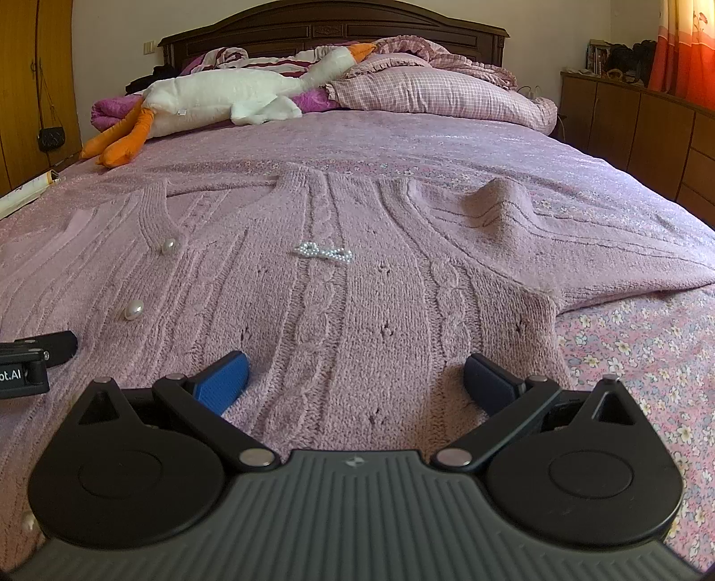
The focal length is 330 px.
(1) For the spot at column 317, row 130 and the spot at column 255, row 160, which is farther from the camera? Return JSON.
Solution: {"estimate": "spot at column 317, row 130"}
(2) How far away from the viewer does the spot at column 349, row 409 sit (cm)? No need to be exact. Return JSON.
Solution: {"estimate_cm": 12}
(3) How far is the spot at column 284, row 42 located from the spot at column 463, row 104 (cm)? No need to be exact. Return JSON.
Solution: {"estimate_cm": 121}
